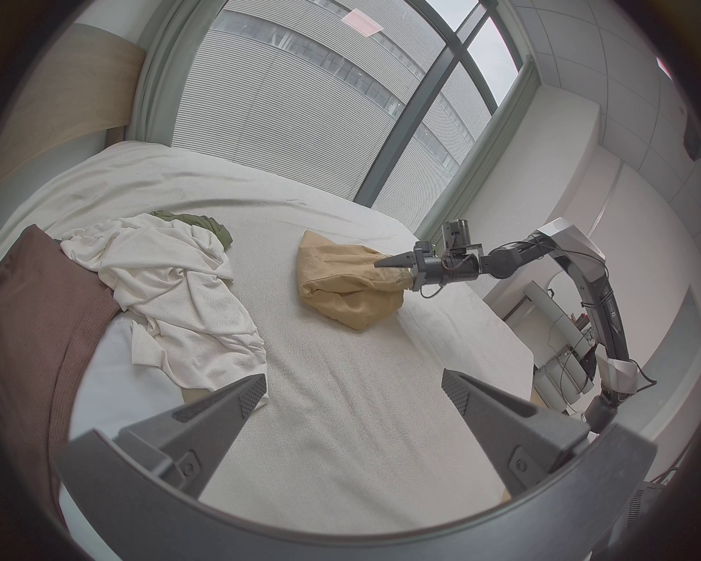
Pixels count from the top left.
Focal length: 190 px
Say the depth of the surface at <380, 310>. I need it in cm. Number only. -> 35.8
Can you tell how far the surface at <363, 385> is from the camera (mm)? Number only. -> 244
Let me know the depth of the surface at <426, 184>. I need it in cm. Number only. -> 151.2
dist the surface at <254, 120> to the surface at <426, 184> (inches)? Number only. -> 55.9
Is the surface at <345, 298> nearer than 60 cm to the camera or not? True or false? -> true
